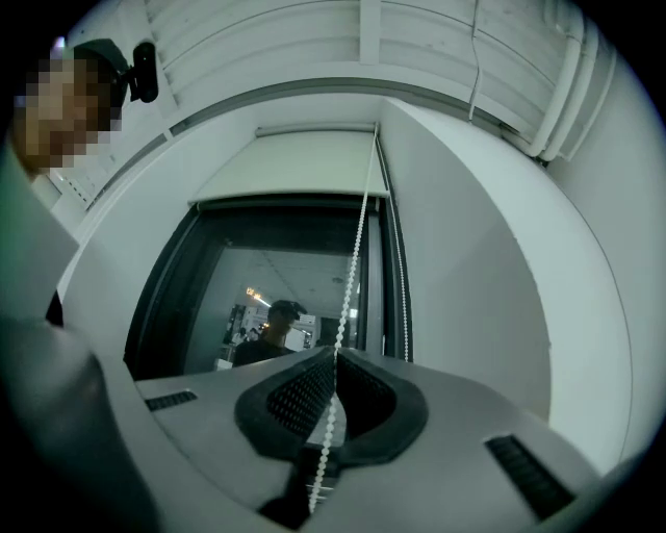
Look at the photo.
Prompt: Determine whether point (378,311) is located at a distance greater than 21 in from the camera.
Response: no

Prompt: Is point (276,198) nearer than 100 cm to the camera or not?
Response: yes

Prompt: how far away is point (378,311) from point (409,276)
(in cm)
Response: It's about 10.9 cm.

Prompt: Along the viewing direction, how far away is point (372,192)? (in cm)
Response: I'd estimate 48.7 cm.

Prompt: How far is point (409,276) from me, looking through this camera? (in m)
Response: 0.343 m from the camera.

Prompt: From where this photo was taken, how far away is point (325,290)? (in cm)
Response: Estimated at 39.4 cm.

